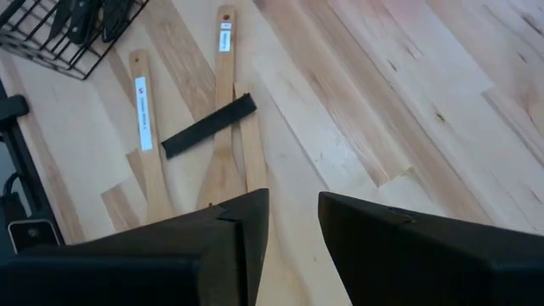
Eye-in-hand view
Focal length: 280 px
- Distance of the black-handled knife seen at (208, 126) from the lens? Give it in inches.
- approximately 11.9 inches
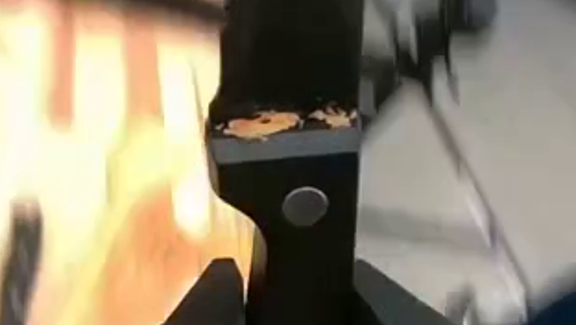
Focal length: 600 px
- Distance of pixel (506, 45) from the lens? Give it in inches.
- approximately 148.5 inches
